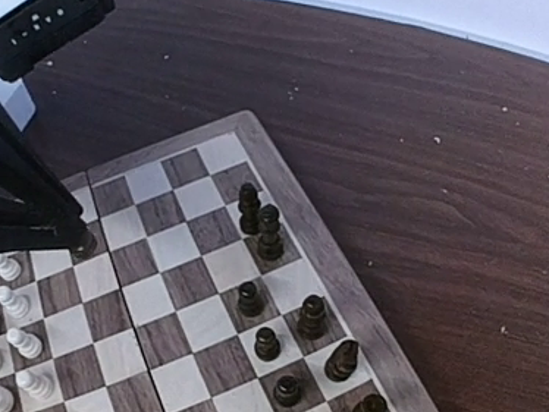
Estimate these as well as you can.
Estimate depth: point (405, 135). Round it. The depth is 42 cm.
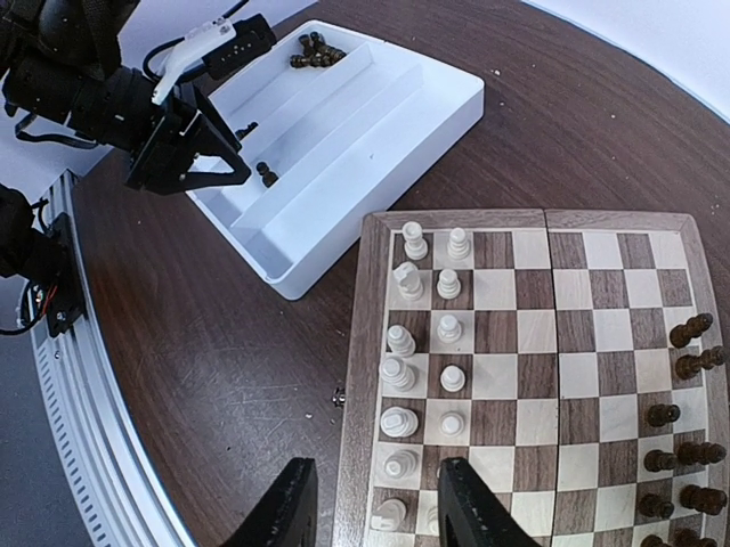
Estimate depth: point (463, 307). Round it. The depth is 26 cm.
